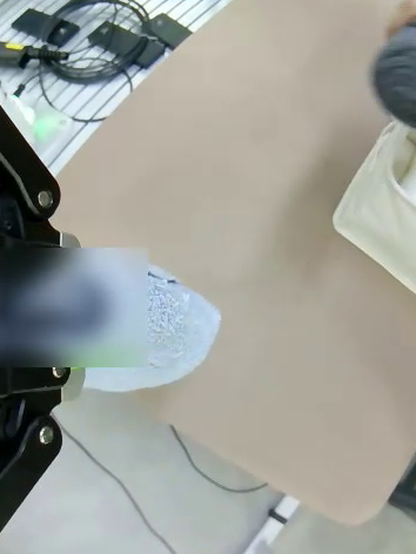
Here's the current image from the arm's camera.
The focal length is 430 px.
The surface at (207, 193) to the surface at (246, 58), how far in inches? 9.6 inches.
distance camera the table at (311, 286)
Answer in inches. 20.7 inches.
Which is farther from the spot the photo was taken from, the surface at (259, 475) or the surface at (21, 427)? The surface at (259, 475).
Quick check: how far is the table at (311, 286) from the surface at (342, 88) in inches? 12.9 inches.
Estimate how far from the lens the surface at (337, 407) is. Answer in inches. 19.5 inches.
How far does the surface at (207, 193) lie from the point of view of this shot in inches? 21.3 inches.
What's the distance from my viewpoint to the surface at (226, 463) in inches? 51.5 inches.
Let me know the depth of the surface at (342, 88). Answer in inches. 23.7 inches.
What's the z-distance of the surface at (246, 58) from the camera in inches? 23.5 inches.
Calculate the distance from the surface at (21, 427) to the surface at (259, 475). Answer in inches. 17.3 inches.
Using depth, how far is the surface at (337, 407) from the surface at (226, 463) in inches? 36.8 inches.
